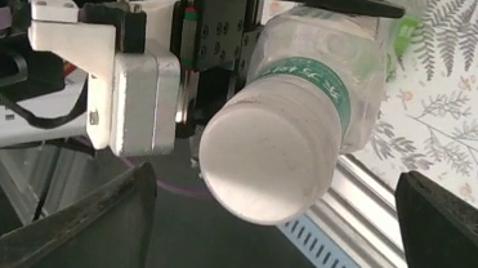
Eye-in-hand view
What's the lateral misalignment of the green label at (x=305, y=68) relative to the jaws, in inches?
Right by 0.4 inches
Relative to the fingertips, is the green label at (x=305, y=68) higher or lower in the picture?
Higher
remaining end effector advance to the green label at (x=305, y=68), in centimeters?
About 4.9 centimeters
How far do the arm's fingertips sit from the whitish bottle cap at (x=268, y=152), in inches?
About 0.3 inches
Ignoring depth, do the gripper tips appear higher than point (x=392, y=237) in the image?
Yes
